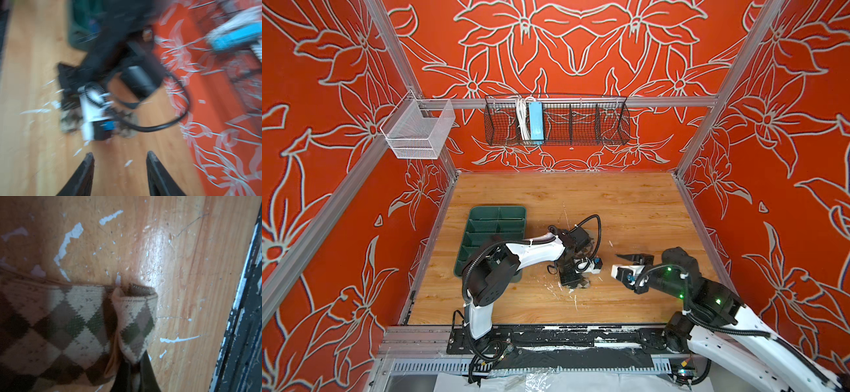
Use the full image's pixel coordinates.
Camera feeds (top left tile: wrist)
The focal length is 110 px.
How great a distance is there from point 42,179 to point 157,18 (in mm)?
324

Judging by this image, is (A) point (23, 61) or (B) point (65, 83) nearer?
(B) point (65, 83)

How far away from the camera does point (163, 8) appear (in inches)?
6.09

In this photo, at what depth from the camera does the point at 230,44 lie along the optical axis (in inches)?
16.42

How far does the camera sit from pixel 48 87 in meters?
0.250

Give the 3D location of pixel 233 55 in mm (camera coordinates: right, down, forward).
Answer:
(444, -175, 523)

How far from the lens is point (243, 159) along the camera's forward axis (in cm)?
50.0

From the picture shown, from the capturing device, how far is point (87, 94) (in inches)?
7.13

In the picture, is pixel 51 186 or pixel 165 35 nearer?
pixel 51 186

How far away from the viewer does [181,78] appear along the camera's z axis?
0.678 m

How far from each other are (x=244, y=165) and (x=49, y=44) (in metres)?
0.819

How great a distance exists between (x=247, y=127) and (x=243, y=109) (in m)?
0.065

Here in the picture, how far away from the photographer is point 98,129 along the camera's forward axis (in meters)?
0.175

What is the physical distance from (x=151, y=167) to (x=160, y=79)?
0.120m

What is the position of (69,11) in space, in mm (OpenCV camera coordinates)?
(-179, -236, 299)

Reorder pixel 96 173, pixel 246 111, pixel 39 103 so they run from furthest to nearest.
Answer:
pixel 246 111
pixel 96 173
pixel 39 103

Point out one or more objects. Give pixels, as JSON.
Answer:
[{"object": "sock", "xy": [127, 131]}]

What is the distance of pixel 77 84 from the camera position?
0.585 feet
